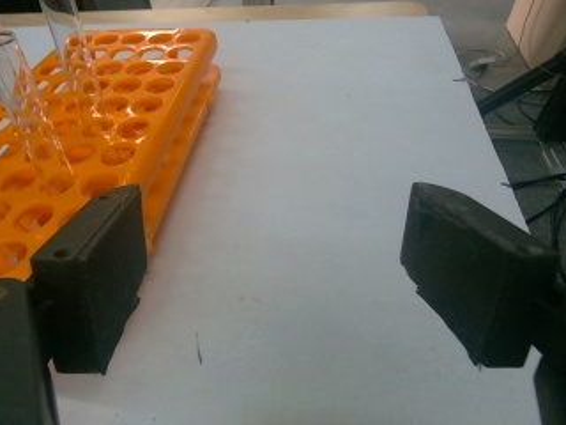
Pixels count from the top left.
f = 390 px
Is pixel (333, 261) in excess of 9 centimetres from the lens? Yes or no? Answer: yes
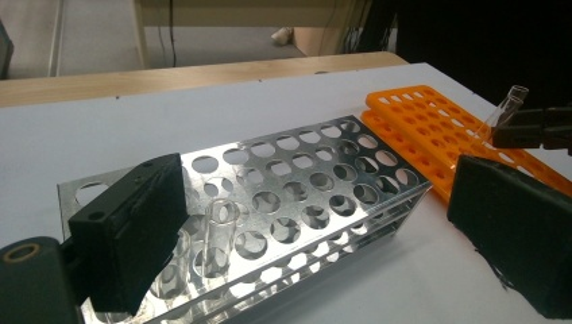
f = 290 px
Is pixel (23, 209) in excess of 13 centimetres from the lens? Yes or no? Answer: yes
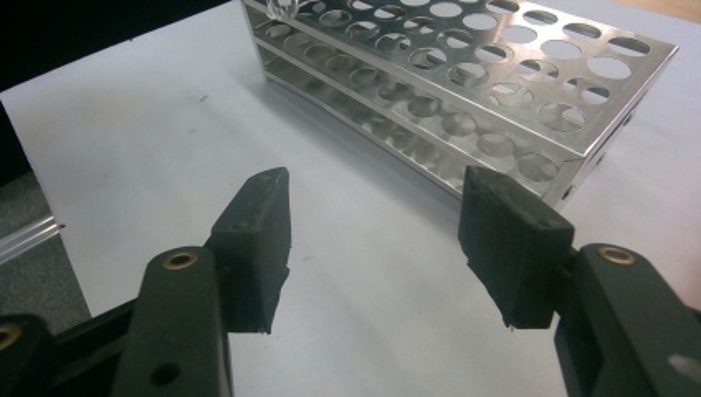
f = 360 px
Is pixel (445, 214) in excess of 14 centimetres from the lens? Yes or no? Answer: yes
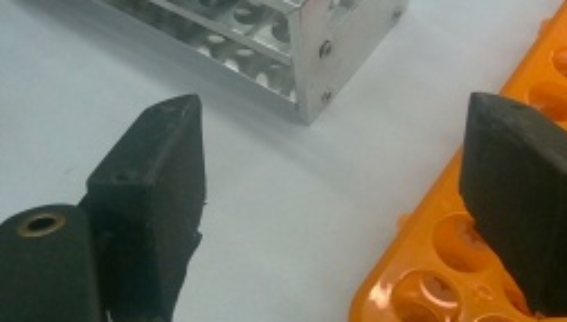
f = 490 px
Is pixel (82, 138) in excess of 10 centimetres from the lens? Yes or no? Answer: yes
